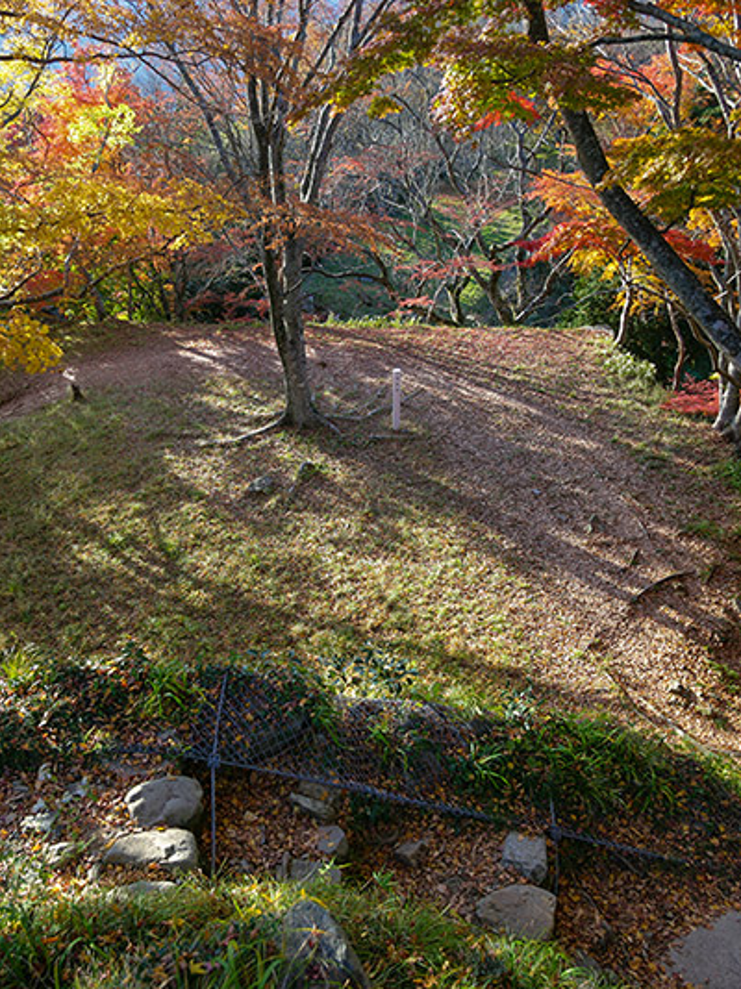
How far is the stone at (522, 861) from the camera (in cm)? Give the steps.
Endpoints: (532, 834), (532, 883)
True size ≈ 27.7 cm
Size in the image = 883 - 834 = 49 px
Focal length ≈ 690 px
Depth = focal length × true size / size in the image = 690 × 27.7 / 49 = 390.1 cm
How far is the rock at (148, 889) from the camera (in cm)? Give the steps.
Endpoints: (110, 894), (175, 883)
True size ≈ 31.2 cm
Size in the image = √((175 - 110)² + (894 - 883)²) = 66 px
Depth = focal length × true size / size in the image = 690 × 31.2 / 66 = 326.2 cm
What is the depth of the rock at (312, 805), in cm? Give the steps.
Endpoints: (288, 799), (335, 815)
True size ≈ 29.5 cm
Size in the image = √((335 - 288)² + (815 - 799)²) = 50 px
Depth = focal length × true size / size in the image = 690 × 29.5 / 50 = 407.1 cm
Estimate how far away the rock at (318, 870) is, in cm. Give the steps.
Endpoints: (288, 870), (341, 872)
True size ≈ 28.4 cm
Size in the image = √((341 - 288)² + (872 - 870)²) = 53 px
Depth = focal length × true size / size in the image = 690 × 28.4 / 53 = 369.7 cm
